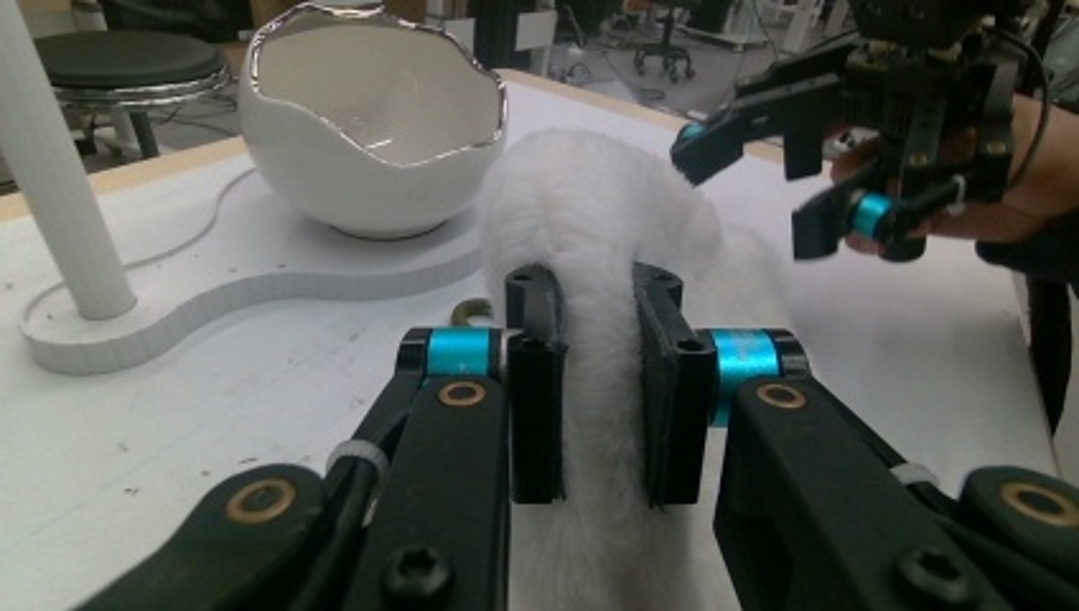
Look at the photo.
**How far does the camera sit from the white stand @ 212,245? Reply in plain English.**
The camera sees the white stand @ 212,245 at a depth of 28.5 cm.

